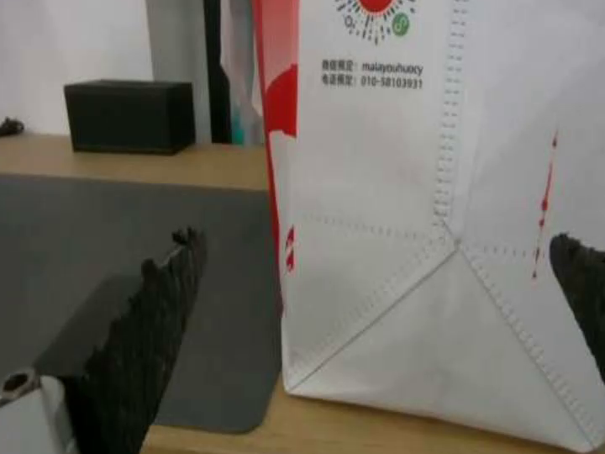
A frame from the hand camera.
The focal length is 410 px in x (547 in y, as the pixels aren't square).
Any idea how far pixel column 132, row 329 is from pixel column 405, row 246?
[1] 14 inches
[2] 6 inches
Answer: [2] 6 inches
what is distance of pixel column 412, row 27 to the camera
[1] 13 inches
[2] 8 inches
Answer: [2] 8 inches
Give the depth of pixel column 6, row 277 relative to the camera.
[1] 34 inches
[2] 65 inches
[3] 17 inches
[4] 126 inches
Answer: [3] 17 inches
Depth of pixel column 334, row 169 from the viewer?
[1] 16 inches
[2] 9 inches
Answer: [2] 9 inches
Which one is deeper in the image, pixel column 405, row 246 or pixel column 132, row 329?
[1] pixel column 132, row 329
[2] pixel column 405, row 246
Answer: [2] pixel column 405, row 246
Estimate how far pixel column 6, row 277 lies from pixel column 334, row 169 in the physical scene.
[1] 7 inches
[2] 15 inches
Answer: [2] 15 inches
